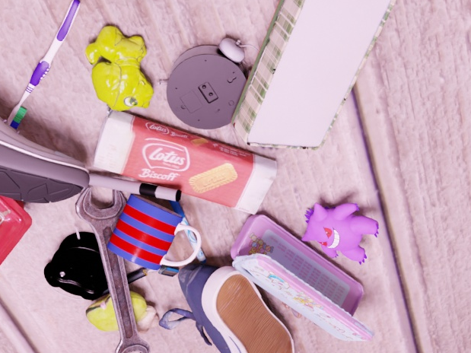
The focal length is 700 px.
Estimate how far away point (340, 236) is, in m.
0.892
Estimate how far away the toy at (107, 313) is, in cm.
102.6
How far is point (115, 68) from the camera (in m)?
0.791
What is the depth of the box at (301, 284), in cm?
92.7
